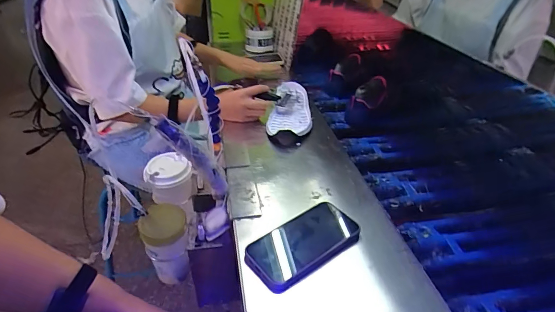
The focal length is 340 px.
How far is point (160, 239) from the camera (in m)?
0.552
